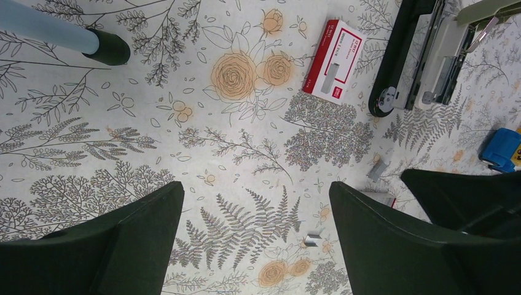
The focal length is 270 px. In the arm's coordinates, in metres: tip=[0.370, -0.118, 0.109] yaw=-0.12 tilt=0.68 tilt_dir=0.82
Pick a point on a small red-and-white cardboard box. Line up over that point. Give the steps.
Small red-and-white cardboard box: at (341, 45)
Where the gripper would land: (211, 138)
Error right in the picture ~ 0.118 m
Error up in the picture ~ 0.077 m
Picture right, in the arm's axes = (cos(yaw), sin(yaw)) = (cos(-0.12), sin(-0.12)) = (0.993, -0.120)
Picture up, in the arm's axes = (-sin(yaw), cos(yaw)) = (0.120, 0.993)
Move = error right * picture right + error up * picture up = 0.118 * (0.993, -0.120) + 0.077 * (0.120, 0.993) = (0.126, 0.062) m
Target = tip + move = (0.370, -0.118) + (0.126, 0.062) = (0.496, -0.056) m
Distance to move = sqrt(0.126**2 + 0.062**2) = 0.140 m
Lined up to begin with (within 0.02 m)? 0.140 >= 0.02, so no
